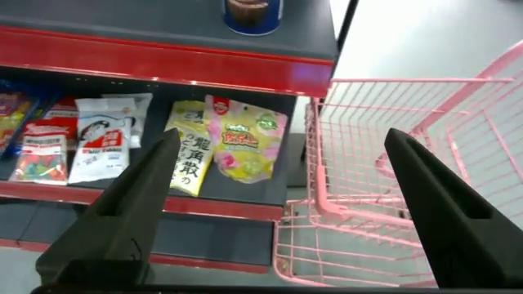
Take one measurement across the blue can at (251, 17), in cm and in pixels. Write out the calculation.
Physical size ≈ 6.0 cm
Opposite edges: (224, 17), (280, 17)
Size in the image = 280 - 224 = 56 px
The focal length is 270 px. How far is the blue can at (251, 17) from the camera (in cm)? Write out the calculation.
Depth = focal length × physical size / size in the image = 270 × 6.0 / 56 = 28.9 cm
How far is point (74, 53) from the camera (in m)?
0.285
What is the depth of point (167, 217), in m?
1.007
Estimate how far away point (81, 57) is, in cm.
28.7
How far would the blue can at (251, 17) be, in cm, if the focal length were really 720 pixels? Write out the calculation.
Depth = focal length × physical size / size in the image = 720 × 6.0 / 56 = 77.1 cm
